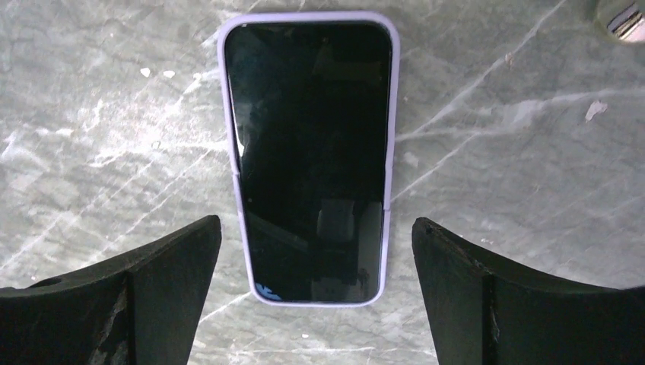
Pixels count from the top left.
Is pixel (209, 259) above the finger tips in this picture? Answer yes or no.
No.
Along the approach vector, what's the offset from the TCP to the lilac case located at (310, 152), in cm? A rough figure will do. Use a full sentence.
The gripper's remaining advance to be level with the lilac case located at (310, 152) is 3 cm.
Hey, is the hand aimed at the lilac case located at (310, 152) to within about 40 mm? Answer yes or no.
Yes
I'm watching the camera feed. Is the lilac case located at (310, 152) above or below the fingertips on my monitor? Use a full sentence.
The lilac case located at (310, 152) appears above the fingertips in the photo.
